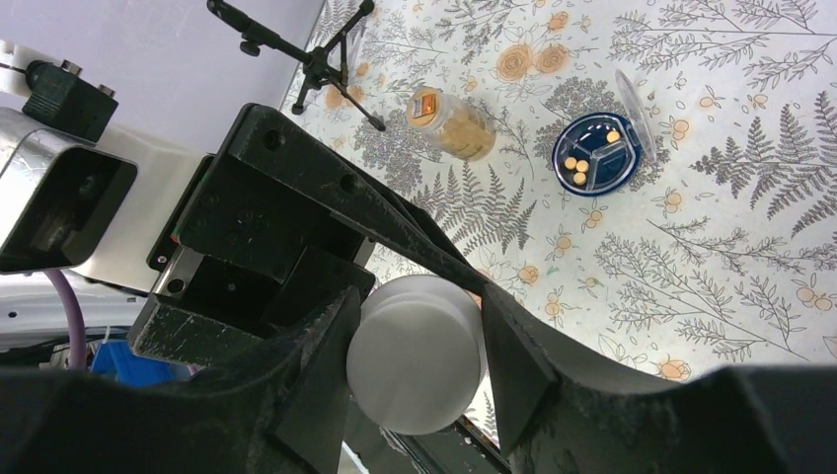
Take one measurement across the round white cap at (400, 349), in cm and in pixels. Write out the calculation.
Physical size ~ 3.8 cm
Edges: (355, 335), (483, 375)
Apparent size = sqrt((483 - 355)**2 + (375 - 335)**2) = 134 px
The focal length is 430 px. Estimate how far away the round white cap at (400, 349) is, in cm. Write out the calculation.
Distance from the camera = focal length * physical size / apparent size = 430 * 3.8 / 134 = 12.2 cm
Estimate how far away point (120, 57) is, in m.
0.595
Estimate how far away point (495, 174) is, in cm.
44.0
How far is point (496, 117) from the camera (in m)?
0.449
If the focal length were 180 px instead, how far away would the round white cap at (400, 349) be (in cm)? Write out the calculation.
Distance from the camera = focal length * physical size / apparent size = 180 * 3.8 / 134 = 5.1 cm
